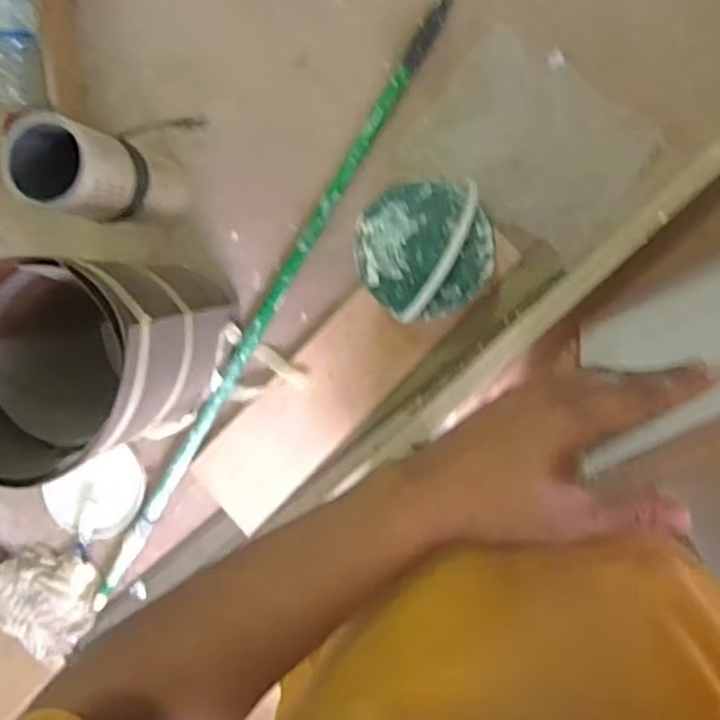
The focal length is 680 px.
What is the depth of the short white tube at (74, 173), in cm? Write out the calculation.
Edge pixels: (1, 144), (148, 192)
True size ~ 20.7 cm
Size in pixels = sqrt((148 - 1)**2 + (192 - 144)**2) = 155 px
Depth = focal length * true size / size in pixels = 680 * 20.7 / 155 = 90.8 cm
